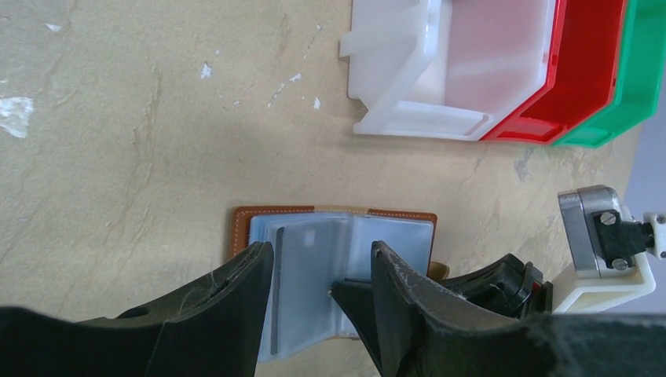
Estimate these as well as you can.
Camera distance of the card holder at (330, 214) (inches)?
9.3 in
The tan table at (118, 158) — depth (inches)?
6.5 in
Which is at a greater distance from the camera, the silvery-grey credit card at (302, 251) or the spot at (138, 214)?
the silvery-grey credit card at (302, 251)
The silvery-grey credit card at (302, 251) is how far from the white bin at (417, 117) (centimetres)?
11.4 cm
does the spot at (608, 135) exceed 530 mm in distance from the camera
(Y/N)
N
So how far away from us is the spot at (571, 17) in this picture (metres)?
0.314 m
